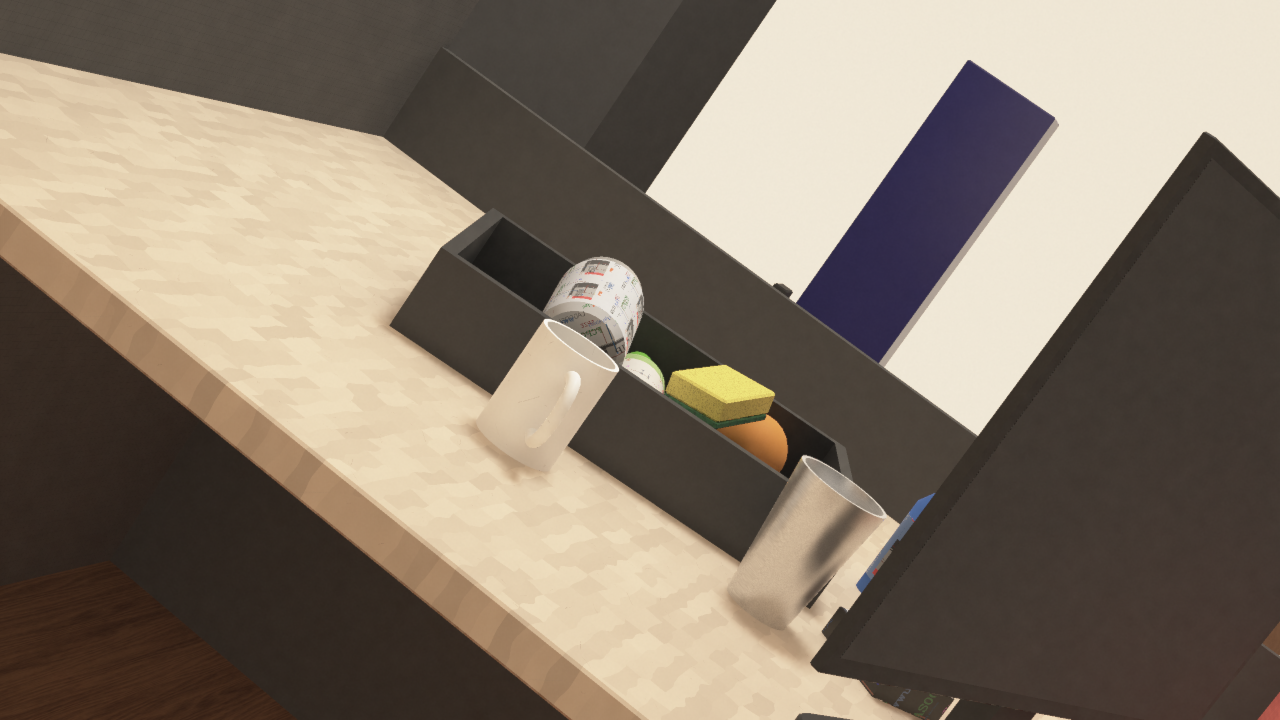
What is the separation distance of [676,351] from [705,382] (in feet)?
0.548

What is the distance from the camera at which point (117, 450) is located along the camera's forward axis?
2102mm

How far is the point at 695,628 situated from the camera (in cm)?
125.2

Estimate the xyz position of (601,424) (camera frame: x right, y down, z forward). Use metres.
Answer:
(-0.030, 0.051, 1.458)

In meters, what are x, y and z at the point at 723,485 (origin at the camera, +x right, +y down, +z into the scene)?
(0.066, 0.098, 1.461)

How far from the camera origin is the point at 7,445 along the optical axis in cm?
187.8

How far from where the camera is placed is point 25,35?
1474mm

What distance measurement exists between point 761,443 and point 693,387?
12.2 centimetres

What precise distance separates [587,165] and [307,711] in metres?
0.729

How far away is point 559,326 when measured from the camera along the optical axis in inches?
54.23

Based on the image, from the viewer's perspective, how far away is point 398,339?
1435 millimetres

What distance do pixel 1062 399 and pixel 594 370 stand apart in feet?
1.422

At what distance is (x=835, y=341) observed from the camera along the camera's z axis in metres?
2.028

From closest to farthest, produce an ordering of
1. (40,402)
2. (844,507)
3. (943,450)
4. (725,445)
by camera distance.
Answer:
(844,507), (725,445), (40,402), (943,450)

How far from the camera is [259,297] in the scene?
1.309m

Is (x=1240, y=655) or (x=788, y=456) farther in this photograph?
(x=788, y=456)

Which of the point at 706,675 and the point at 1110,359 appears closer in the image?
the point at 1110,359
